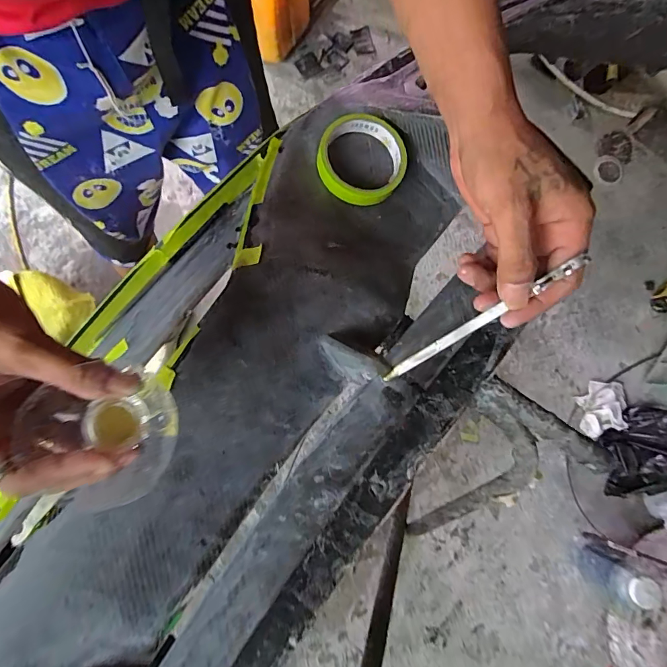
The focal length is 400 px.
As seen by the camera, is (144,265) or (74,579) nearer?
(74,579)

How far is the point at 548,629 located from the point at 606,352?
2.585ft

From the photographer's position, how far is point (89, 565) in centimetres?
30.8

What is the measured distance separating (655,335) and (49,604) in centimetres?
154.3

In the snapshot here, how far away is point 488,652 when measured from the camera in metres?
1.059

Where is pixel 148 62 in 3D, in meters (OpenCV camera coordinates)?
(-0.203, -0.297, 0.438)

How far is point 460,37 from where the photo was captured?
26.0 cm

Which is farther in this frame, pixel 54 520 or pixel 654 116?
pixel 654 116

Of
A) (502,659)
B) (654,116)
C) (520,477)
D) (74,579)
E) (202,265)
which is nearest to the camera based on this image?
(74,579)

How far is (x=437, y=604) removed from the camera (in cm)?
107.2

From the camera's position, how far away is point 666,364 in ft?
3.779

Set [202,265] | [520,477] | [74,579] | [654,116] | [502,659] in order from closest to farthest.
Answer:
[74,579], [202,265], [520,477], [502,659], [654,116]

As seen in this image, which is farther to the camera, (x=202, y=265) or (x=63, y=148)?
(x=63, y=148)

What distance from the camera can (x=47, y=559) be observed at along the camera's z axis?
0.989 feet

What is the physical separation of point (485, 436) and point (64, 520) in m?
1.050

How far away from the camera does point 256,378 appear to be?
0.335 metres

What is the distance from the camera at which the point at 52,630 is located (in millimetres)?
305

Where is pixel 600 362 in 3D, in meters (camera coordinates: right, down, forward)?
(0.802, 0.086, 1.206)

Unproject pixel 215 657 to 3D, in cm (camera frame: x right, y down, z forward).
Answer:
(-9.2, 25.2, 31.1)

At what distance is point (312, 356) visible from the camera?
355 mm

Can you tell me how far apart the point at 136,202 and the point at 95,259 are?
74.8 cm

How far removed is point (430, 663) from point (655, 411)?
2.983 ft

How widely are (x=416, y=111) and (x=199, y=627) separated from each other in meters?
0.494
